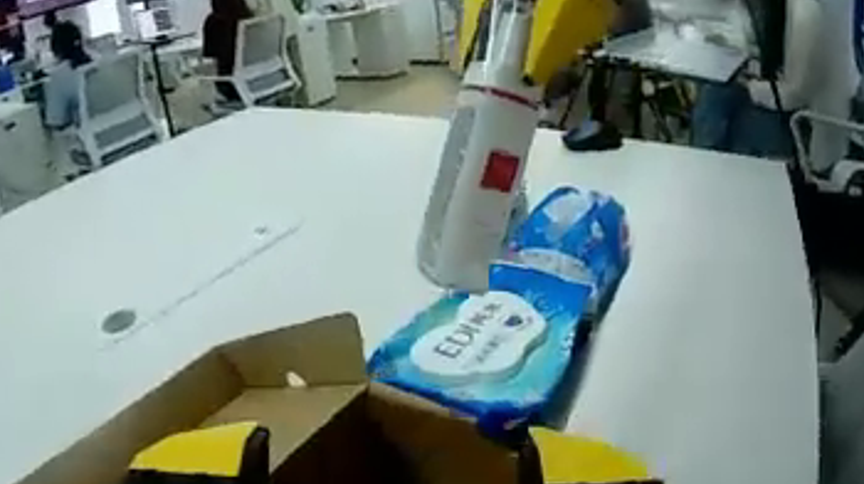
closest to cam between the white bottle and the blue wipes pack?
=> The white bottle
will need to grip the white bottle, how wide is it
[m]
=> 0.031m
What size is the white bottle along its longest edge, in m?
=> 0.121m
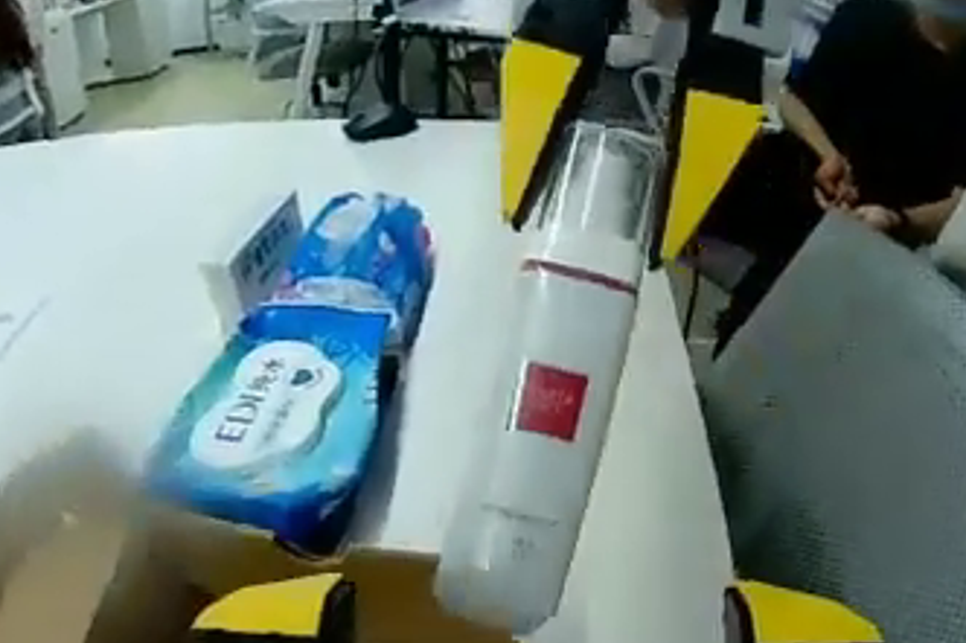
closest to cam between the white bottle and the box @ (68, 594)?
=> The white bottle
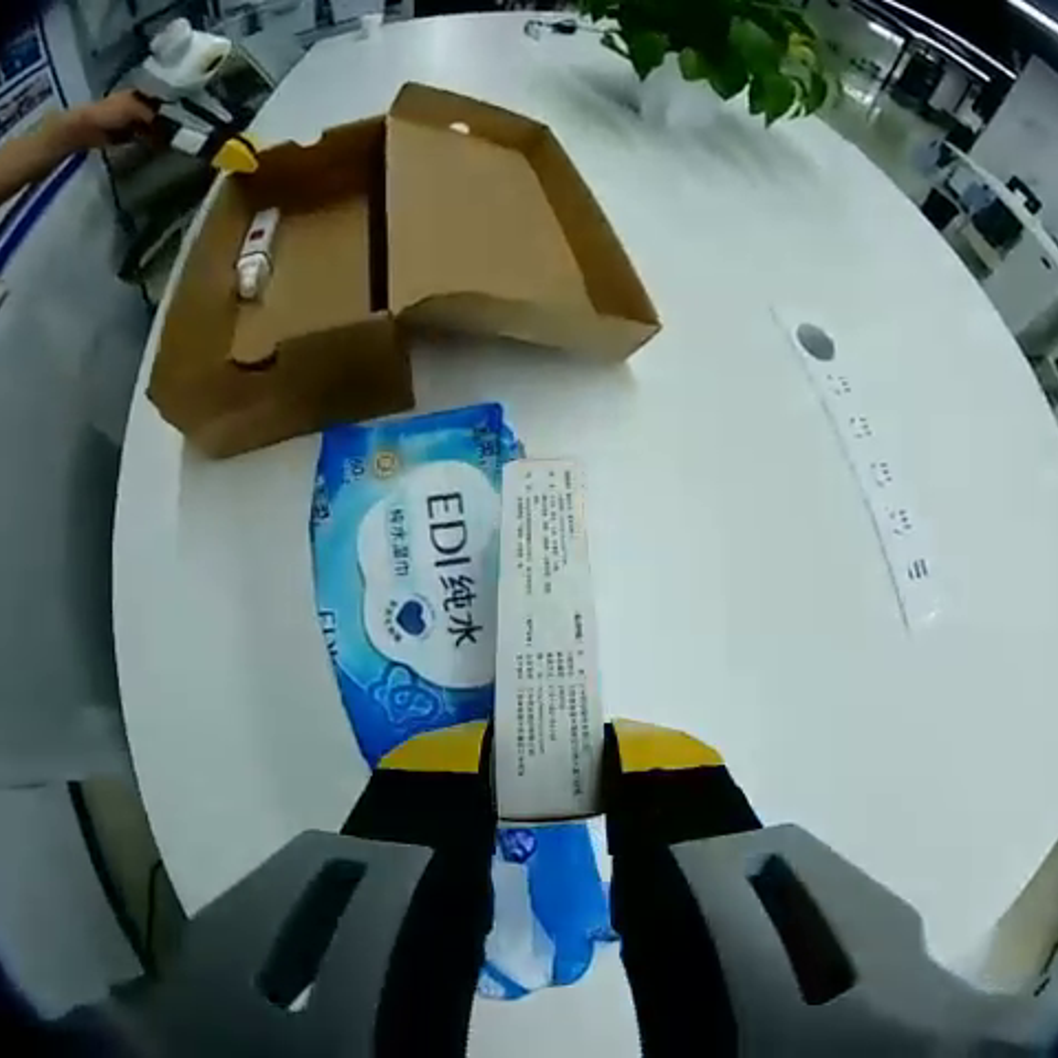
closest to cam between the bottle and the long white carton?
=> The long white carton
